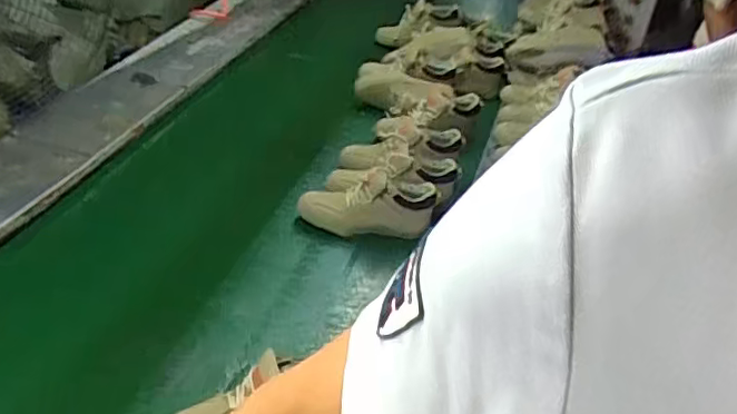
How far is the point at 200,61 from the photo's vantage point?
182.1 cm

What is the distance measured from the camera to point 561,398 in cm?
23.8

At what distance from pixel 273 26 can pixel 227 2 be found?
19.3cm

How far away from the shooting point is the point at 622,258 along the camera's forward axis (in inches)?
8.26

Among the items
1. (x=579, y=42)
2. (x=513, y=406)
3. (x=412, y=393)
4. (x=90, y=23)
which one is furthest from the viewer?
(x=90, y=23)

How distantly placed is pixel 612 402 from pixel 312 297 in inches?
39.68

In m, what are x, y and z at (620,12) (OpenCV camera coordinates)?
(0.898, -0.692, 2.395)

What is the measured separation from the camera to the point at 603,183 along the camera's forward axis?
0.708 ft

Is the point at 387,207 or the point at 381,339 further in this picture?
the point at 387,207

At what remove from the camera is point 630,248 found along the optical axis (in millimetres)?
209

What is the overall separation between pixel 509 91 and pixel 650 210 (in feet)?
5.095

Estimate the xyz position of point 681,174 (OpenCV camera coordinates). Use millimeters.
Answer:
(96, -10, 205)

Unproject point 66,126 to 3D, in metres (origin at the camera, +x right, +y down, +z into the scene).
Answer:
(-0.662, -0.177, 1.474)

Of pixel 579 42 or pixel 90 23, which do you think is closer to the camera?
pixel 579 42

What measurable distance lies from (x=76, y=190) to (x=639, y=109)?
1.375 metres

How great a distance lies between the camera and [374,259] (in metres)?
1.296

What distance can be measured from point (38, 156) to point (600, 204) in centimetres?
144.8

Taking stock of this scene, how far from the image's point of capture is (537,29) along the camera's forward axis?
6.172 feet

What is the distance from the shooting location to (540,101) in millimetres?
1649

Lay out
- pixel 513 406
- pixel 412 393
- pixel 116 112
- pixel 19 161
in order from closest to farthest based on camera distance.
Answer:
1. pixel 513 406
2. pixel 412 393
3. pixel 19 161
4. pixel 116 112

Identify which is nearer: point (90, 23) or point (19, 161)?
point (19, 161)

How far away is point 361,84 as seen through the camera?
1.764 metres

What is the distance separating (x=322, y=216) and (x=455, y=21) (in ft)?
3.087
